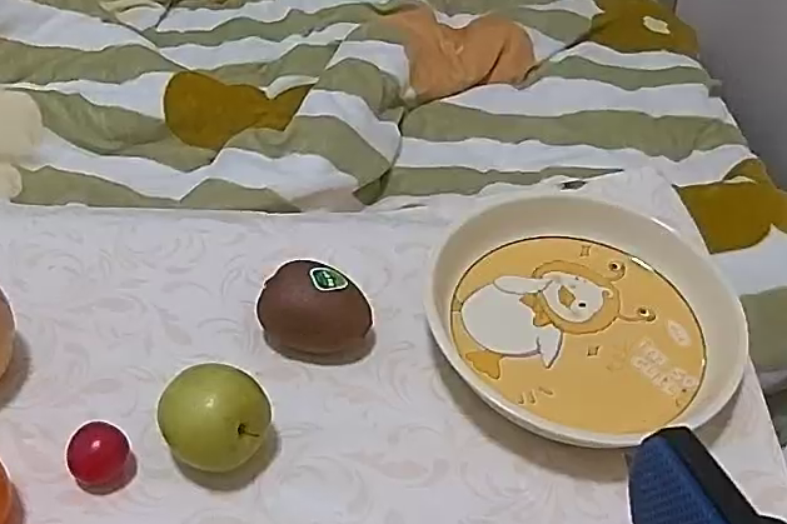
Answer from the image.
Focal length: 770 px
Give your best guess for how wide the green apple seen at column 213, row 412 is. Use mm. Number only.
54
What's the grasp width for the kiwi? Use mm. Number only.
64
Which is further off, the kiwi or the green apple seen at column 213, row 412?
kiwi
